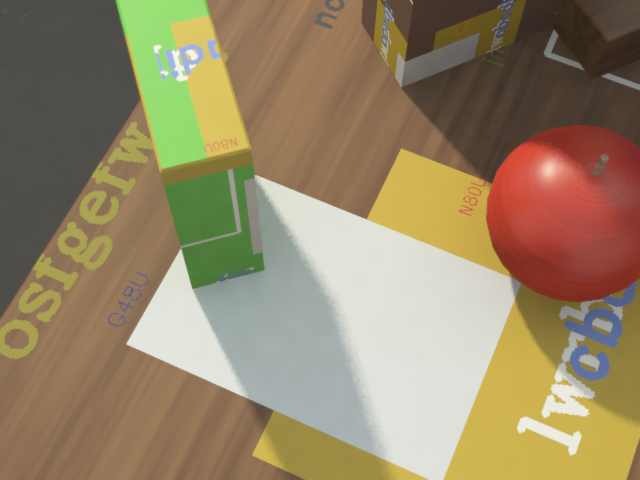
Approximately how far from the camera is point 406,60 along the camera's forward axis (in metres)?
0.397

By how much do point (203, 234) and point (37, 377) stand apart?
84 mm

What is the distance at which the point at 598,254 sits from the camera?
32.8 cm

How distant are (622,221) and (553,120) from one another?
0.302 ft

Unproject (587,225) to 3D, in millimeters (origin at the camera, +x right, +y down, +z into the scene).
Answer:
(88, -5, 325)

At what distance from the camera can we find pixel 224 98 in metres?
0.305

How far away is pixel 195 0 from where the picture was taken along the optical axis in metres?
0.321

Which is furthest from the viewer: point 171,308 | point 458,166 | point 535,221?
point 458,166

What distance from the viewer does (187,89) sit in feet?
1.004

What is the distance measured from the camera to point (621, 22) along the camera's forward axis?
397mm

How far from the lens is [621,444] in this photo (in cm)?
34.8

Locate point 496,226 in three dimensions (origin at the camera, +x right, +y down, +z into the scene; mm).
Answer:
(62, -5, 347)

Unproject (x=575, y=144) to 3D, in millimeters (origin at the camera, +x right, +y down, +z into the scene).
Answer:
(87, -32, 336)

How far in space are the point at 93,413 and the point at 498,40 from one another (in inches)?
8.74

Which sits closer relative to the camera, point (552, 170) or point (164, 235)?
point (552, 170)

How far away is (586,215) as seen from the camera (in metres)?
0.325

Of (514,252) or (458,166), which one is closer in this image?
(514,252)

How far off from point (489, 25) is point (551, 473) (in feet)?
0.585

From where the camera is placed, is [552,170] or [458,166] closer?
[552,170]

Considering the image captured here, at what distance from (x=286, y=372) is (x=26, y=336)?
0.097 m

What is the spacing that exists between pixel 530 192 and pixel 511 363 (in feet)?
0.220

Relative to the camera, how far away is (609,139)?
340 mm

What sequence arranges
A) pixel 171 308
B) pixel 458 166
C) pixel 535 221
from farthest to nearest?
pixel 458 166, pixel 171 308, pixel 535 221
